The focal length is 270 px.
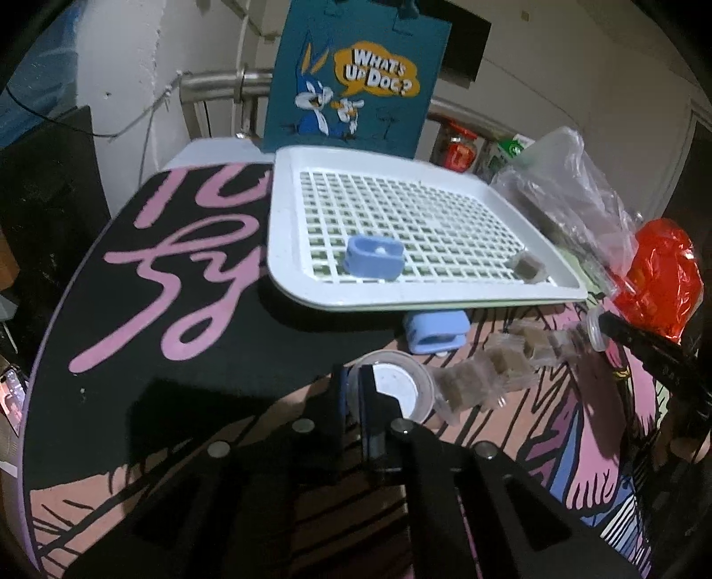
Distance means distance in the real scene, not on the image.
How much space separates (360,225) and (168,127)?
0.387 m

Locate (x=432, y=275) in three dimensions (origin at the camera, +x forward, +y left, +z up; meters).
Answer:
(0.205, -0.062, 0.020)

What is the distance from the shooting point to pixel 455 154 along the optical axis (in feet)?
1.545

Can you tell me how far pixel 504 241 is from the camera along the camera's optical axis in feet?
0.947

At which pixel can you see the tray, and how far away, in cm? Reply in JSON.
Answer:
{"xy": [430, 222], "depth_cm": 27.0}

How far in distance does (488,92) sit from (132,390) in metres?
2.070

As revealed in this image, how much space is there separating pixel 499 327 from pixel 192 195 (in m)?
0.321

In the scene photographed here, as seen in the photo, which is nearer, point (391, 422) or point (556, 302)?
point (391, 422)

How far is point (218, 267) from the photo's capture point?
0.586ft

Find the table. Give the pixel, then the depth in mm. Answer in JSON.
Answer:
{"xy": [311, 345], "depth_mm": 154}

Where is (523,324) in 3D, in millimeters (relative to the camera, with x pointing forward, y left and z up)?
(188, -137, -19)

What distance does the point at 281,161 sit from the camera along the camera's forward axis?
250 millimetres

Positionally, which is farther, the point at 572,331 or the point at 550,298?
the point at 572,331

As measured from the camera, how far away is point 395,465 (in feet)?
0.221

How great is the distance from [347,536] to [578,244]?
1.689ft

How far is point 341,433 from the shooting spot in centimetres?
7.8

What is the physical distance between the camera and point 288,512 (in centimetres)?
4.8

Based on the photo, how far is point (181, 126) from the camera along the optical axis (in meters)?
0.357

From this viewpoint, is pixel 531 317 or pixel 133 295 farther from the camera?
pixel 531 317
